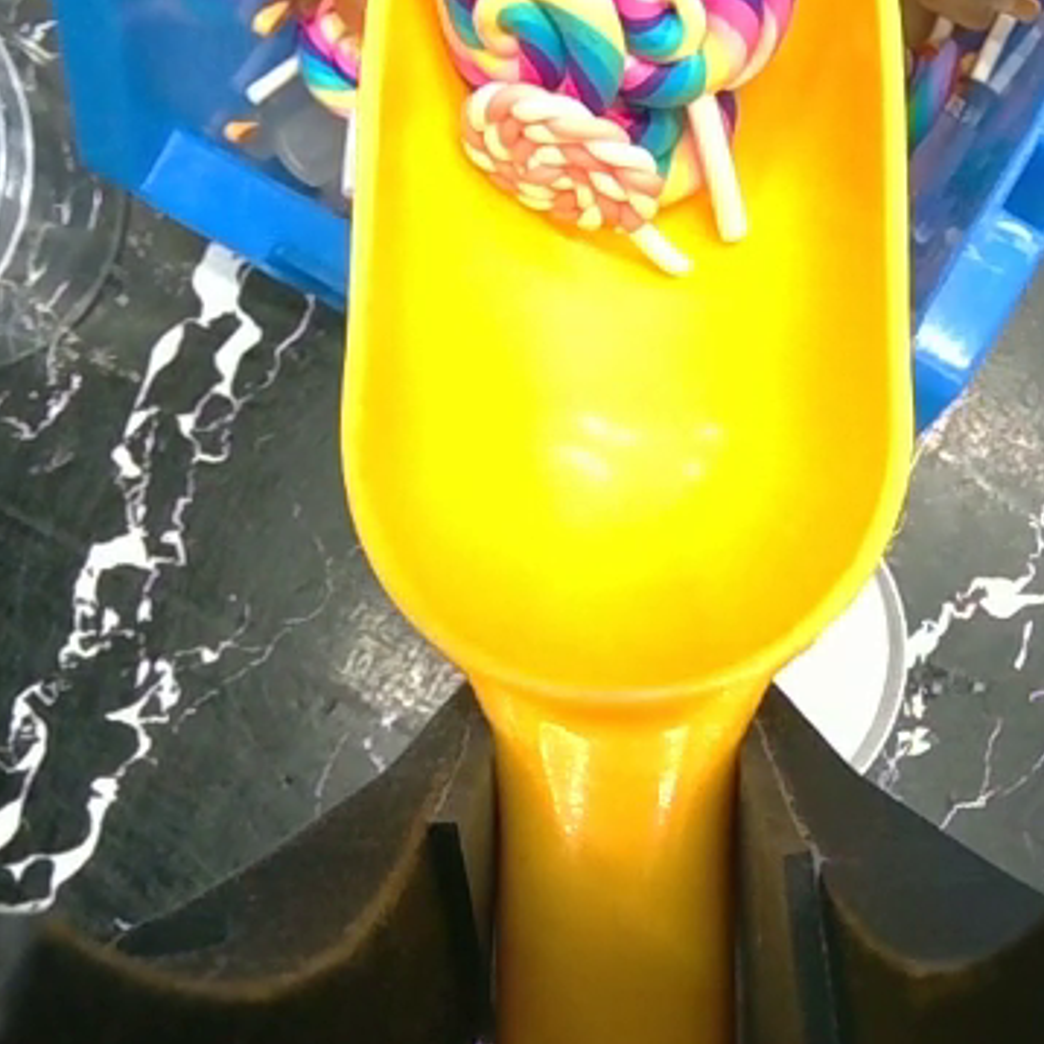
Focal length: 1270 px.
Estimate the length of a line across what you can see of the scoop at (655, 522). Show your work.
Physical span ≈ 5.3 cm
Edge pixels: (357, 522), (893, 522)
Apparent span = 893 - 357 = 536 px
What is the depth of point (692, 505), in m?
0.142
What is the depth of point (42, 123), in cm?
28.7
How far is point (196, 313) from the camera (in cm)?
29.0
